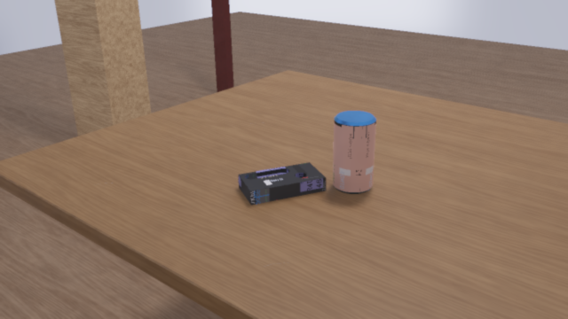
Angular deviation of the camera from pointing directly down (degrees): 67
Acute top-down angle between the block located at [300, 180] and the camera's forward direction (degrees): 69
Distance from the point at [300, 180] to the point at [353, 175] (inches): 3
